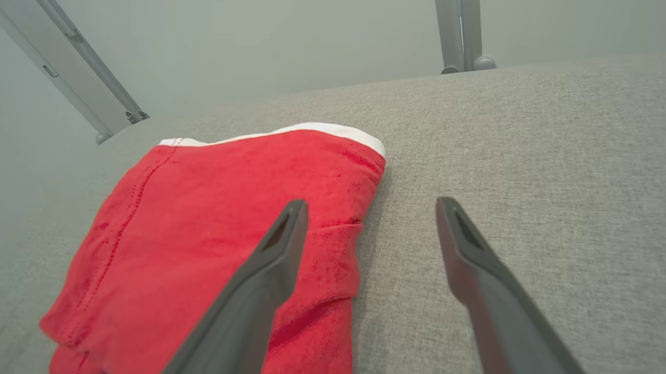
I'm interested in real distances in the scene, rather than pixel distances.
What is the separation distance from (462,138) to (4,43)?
1.04 metres

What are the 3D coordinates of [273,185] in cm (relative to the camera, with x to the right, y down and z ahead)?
(-3.2, -0.1, 17.7)

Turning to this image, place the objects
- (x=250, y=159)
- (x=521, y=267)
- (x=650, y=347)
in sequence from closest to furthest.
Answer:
(x=650, y=347) < (x=521, y=267) < (x=250, y=159)

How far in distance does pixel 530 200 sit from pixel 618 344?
0.07 m

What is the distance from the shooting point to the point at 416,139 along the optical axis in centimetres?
23.0

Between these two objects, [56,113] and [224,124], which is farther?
[56,113]

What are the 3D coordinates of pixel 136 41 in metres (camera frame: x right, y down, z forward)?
(-0.474, -0.351, 0.794)

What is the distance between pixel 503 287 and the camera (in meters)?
0.07

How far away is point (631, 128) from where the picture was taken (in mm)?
170

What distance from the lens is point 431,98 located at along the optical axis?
0.27 metres

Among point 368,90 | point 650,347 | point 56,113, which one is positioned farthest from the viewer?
point 56,113

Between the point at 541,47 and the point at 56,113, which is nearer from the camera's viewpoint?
the point at 541,47

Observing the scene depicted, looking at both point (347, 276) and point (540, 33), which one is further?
point (540, 33)

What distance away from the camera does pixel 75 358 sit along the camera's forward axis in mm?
149

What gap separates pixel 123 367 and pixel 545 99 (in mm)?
284

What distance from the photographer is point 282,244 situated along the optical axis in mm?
88

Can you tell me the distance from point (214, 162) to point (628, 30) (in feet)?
1.82

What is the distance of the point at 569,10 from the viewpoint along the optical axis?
16.25 inches

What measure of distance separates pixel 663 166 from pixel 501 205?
0.275 feet

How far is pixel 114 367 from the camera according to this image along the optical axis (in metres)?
0.13

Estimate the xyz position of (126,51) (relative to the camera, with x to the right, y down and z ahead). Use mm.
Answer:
(-519, -343, 829)

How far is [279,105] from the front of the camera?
0.37 m

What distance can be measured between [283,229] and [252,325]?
2.9 cm
